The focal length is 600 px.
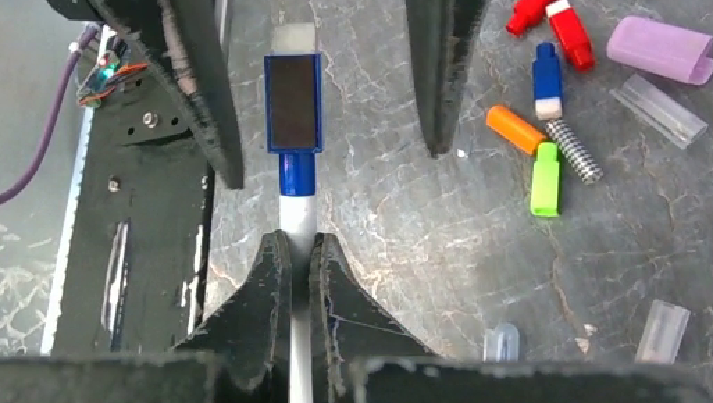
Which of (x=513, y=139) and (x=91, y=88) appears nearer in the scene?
(x=513, y=139)

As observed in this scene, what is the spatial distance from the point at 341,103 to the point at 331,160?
0.04 m

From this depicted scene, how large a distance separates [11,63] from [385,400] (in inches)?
23.49

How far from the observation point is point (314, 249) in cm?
13.2

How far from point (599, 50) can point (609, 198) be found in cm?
7.9

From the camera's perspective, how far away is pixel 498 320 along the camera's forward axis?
0.956ft

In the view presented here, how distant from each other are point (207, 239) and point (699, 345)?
266mm

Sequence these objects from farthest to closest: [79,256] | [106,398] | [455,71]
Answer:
[79,256], [455,71], [106,398]

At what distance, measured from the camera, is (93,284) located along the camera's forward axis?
39.6 centimetres

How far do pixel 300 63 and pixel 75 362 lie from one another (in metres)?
0.11

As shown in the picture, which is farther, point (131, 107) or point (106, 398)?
point (131, 107)

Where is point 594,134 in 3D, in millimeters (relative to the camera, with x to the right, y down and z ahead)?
(115, -33, 300)

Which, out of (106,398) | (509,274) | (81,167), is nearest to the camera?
(106,398)

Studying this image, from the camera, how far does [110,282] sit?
15.32 inches

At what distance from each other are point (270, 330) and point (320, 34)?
32.8cm

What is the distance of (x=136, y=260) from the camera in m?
0.39

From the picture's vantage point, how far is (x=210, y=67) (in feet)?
0.44

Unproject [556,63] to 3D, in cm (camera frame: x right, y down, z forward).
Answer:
(10.0, -7.0, 30.7)

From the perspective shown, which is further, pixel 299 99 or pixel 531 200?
pixel 531 200

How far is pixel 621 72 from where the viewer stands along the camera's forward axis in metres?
0.30

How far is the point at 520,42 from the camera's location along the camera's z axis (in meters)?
0.33

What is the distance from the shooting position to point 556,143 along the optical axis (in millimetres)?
299

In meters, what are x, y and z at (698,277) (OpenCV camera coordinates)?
(0.144, 0.032, 0.265)
